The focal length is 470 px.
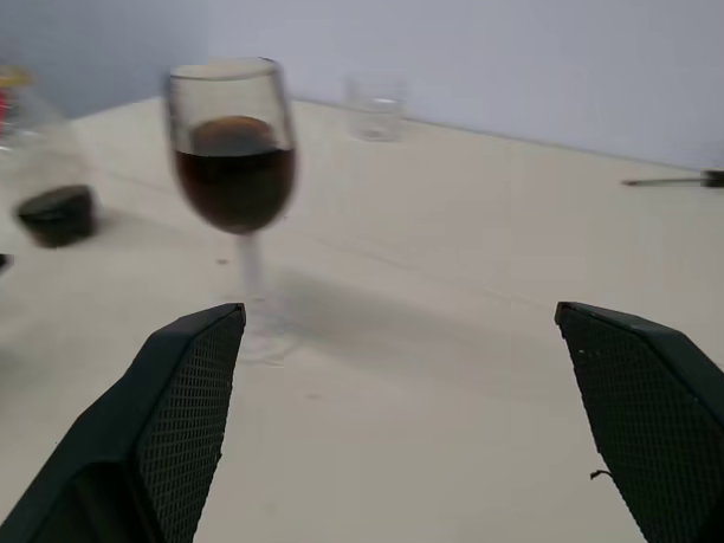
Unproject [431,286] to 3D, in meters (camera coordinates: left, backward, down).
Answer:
(-0.051, -0.346, 0.012)

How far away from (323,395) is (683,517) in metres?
0.21

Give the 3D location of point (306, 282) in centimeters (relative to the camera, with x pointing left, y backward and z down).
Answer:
(4.0, -34.5, 0.8)

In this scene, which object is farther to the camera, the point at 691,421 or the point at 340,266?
the point at 340,266

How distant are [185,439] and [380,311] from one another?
254 mm

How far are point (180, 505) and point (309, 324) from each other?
0.784 ft

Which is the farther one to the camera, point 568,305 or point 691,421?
point 568,305

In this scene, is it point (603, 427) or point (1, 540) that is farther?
point (603, 427)

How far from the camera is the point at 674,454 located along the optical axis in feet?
0.22

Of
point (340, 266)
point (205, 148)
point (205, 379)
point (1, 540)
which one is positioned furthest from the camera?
point (340, 266)

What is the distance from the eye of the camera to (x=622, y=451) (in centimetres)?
8.0

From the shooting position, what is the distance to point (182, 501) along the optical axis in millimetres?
68

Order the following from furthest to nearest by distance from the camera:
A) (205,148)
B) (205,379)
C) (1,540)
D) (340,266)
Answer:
(340,266), (205,148), (205,379), (1,540)

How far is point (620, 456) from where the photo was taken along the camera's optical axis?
81mm

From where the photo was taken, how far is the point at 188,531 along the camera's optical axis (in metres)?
0.07

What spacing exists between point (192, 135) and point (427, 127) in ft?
1.61

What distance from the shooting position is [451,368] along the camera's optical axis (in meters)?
0.28

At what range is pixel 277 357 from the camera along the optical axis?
0.921 feet

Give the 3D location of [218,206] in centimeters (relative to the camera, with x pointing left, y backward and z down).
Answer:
(7.3, -23.6, -3.3)

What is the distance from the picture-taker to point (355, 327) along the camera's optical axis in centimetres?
30.6

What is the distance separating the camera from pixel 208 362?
80 millimetres

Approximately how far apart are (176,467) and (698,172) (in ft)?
2.10
